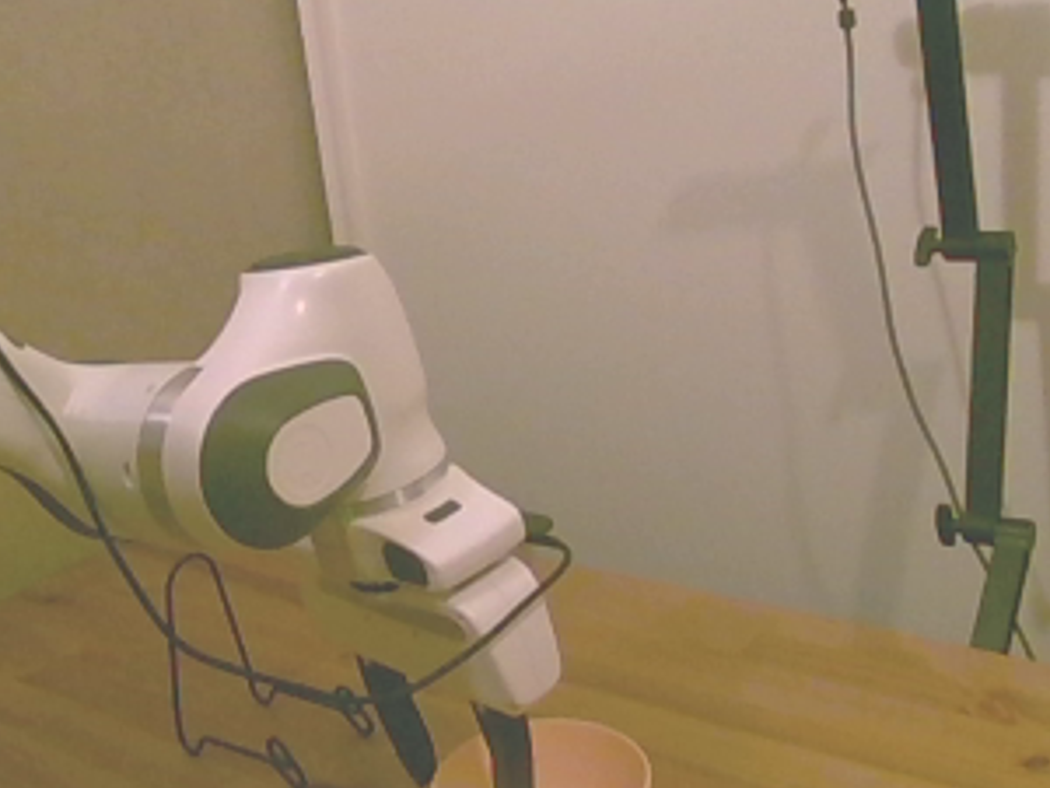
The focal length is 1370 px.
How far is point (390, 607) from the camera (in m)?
0.783
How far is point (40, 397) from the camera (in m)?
0.692
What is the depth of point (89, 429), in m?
0.699
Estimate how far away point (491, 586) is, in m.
0.710
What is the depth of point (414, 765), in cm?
84.8
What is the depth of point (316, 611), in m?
0.851
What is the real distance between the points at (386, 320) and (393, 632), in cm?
19.0
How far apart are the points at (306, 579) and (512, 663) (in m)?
0.183
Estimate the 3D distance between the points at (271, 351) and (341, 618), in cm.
22.6
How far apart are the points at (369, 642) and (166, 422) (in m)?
0.227
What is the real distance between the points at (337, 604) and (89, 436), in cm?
20.6
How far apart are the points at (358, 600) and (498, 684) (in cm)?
12.0
